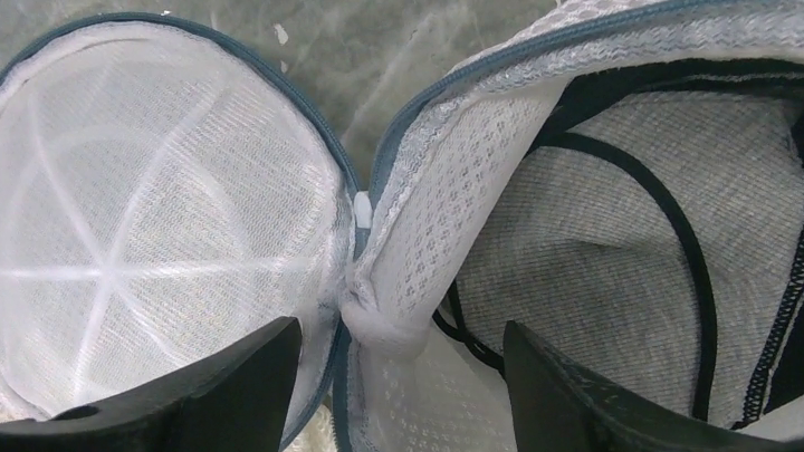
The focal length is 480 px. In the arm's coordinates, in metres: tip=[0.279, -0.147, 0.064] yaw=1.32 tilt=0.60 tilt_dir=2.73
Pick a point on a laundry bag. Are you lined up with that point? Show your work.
Laundry bag: at (628, 198)
Where the gripper would land, going straight down: (401, 327)
Error right in the image ≈ 0.085 m
Error up in the image ≈ 0.035 m
Image right, in the arm's axes = (cos(yaw), sin(yaw)) = (cos(1.32), sin(1.32)) = (0.248, 0.969)
Image up, in the arm's axes = (-sin(yaw), cos(yaw)) = (-0.969, 0.248)
Move = error right × image right + error up × image up = 0.085 × (0.248, 0.969) + 0.035 × (-0.969, 0.248) = (-0.013, 0.091) m
Goal = tip + move = (0.279, -0.147) + (-0.013, 0.091) = (0.266, -0.056) m
Length of the move = √((-0.013)² + 0.091²) = 0.092 m
Lined up (within 0.02 m)? 0.092 ≥ 0.02, so no
